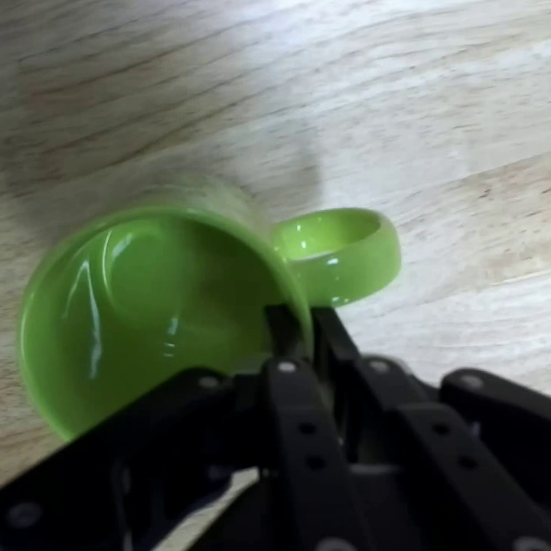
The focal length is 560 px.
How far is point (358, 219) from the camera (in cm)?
20.6
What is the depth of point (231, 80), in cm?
23.2
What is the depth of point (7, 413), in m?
0.277
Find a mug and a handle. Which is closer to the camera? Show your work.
Mug: at (153, 288), depth ≈ 24.4 cm
Handle: at (360, 255), depth ≈ 18.1 cm
Compare the depths: 18.1 < 24.4
Closer: handle
